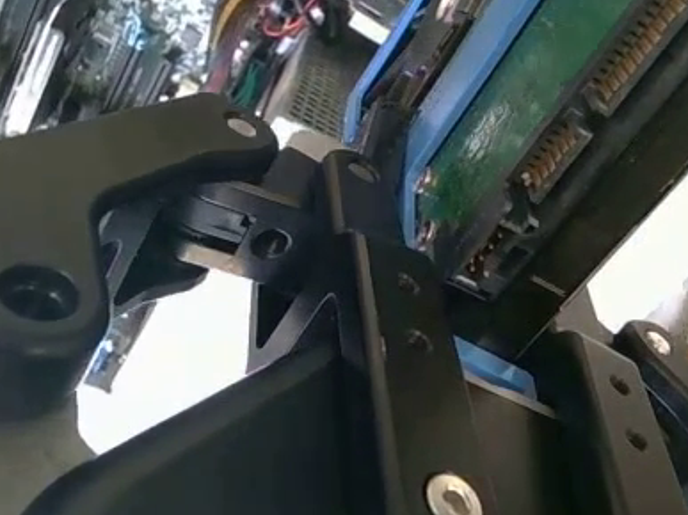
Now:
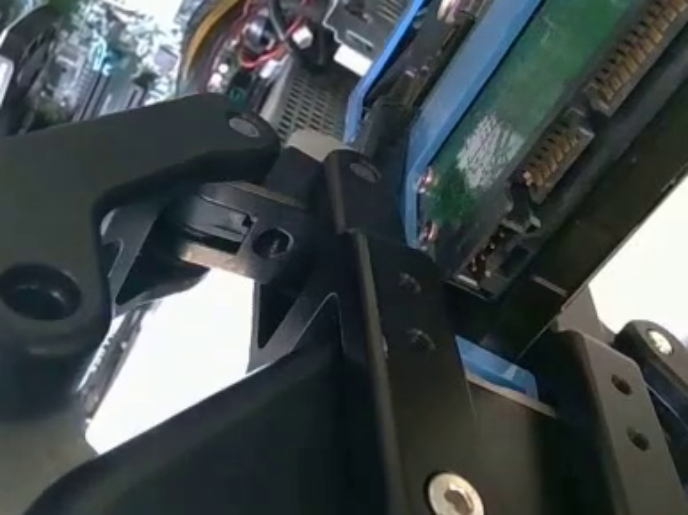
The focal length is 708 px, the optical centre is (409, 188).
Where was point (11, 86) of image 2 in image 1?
[60, 55]
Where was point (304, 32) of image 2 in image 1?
[317, 11]
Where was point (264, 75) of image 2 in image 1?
[279, 51]
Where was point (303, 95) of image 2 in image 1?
[317, 66]
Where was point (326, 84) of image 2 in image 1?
[337, 56]
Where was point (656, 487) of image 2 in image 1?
on the gripper
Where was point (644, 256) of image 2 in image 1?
hidden
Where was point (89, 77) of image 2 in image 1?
[123, 52]
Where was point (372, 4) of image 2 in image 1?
out of view
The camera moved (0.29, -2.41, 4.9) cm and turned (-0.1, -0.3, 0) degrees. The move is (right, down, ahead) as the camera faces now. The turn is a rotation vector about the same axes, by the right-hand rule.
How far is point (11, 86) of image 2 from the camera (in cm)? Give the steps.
Same point in image 1: (60, 55)
Lens distortion: small
Without the rotation = (60, 55) rotated by (0.1, 0.3, 0) degrees = (64, 54)
Parallax in x = 64 - 11 = 53 px
Pixels from centre = 64 - 409 = -345 px
Depth = (focal length * move right - pixels from centre * move ahead) / parallax = (708 * 0.29 - (-345) * 4.9) / 53 = (205.32 - (-1690.5)) / 53 = 1895.82 / 53 = 35.8 cm
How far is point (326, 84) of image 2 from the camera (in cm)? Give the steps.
Same point in image 1: (337, 56)
Lens distortion: small
Without the rotation = (337, 56) rotated by (0.1, 0.3, 0) degrees = (341, 55)
Parallax in y = 55 - 84 = -29 px
Pixels from centre = 55 - 188 = -133 px
Depth = (focal length * move down - pixels from centre * move ahead) / parallax = (708 * (-2.41) - (-133) * 4.9) / (-29) = (-1706.28 - (-651.7)) / (-29) = -1054.58 / (-29) = 36.4 cm
